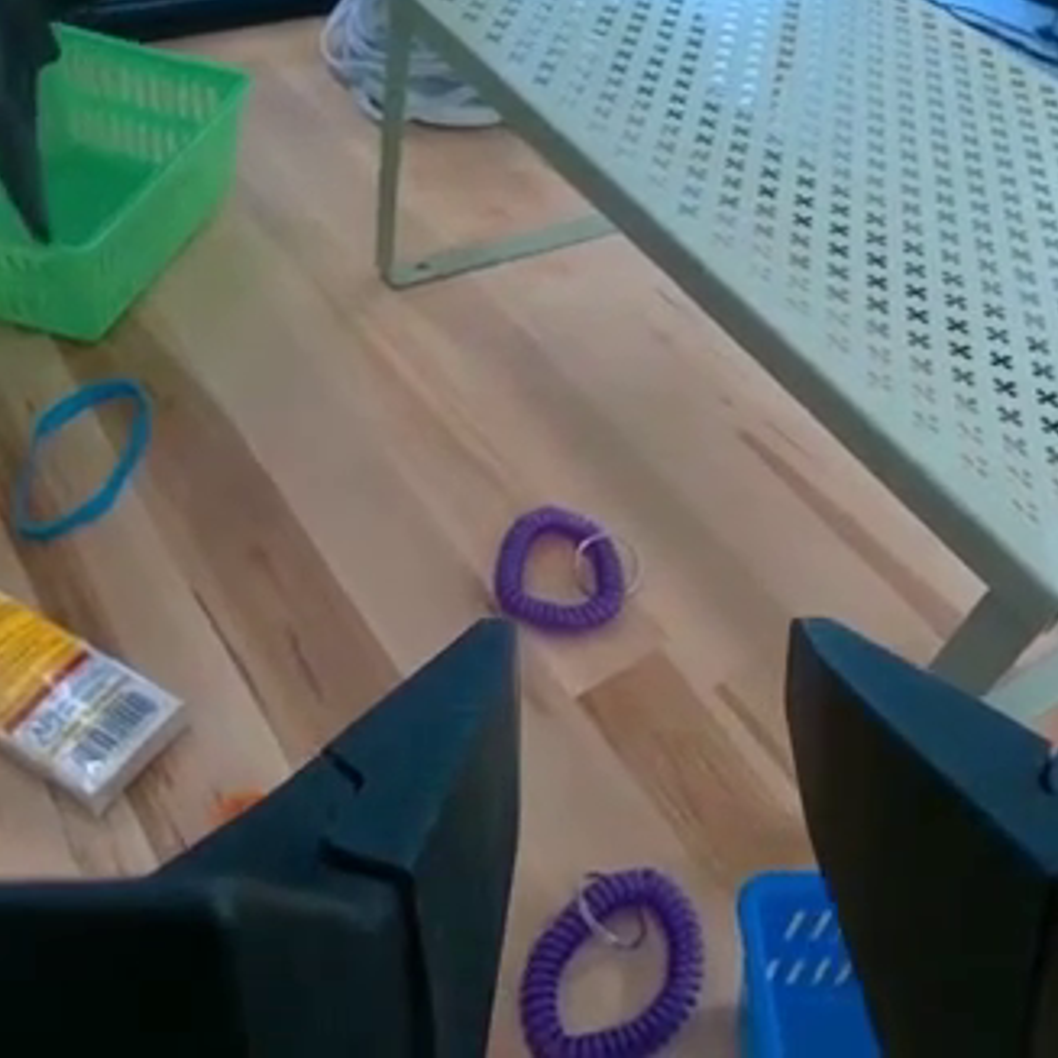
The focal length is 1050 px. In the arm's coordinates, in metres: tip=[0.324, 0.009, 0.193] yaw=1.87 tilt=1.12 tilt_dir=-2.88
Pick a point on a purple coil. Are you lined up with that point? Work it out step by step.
Purple coil: pixel (561, 567)
Spot straight below the gripper: below the image
Error right in the image ≈ 0.003 m
Error up in the image ≈ 0.177 m
Image right, in the arm's axes = (cos(yaw), sin(yaw)) = (cos(1.87), sin(1.87)) = (-0.295, 0.956)
Image up, in the arm's axes = (-sin(yaw), cos(yaw)) = (-0.956, -0.295)
Move = error right × image right + error up × image up = 0.003 × (-0.295, 0.956) + 0.177 × (-0.956, -0.295) = (-0.170, -0.049) m
New position = tip + move = (0.324, 0.009) + (-0.170, -0.049) = (0.154, -0.040) m
Distance to move = √((-0.170)² + (-0.049)²) = 0.177 m
Lined up (within 0.02 m)? 0.177 ≥ 0.02, so no
